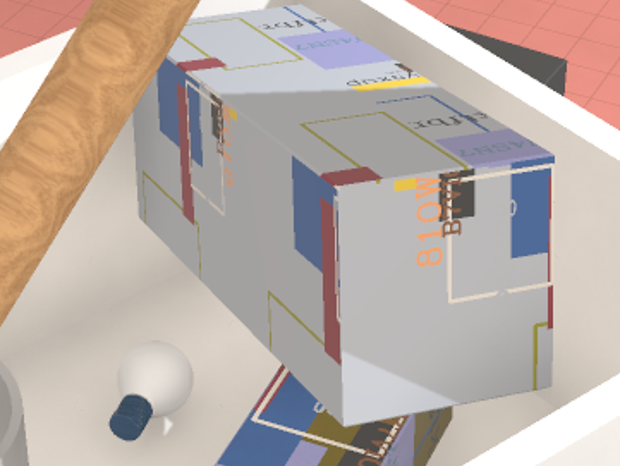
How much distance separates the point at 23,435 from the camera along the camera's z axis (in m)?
0.613

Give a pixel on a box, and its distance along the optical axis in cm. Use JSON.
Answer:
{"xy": [351, 214], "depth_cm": 58.5}

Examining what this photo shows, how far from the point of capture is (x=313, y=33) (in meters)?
0.731

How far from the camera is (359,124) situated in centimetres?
63.3

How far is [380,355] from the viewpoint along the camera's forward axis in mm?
602

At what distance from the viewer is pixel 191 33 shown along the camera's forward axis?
736mm

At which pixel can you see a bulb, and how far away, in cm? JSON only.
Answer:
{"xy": [150, 386], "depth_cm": 74.4}

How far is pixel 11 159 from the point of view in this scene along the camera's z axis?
569 mm
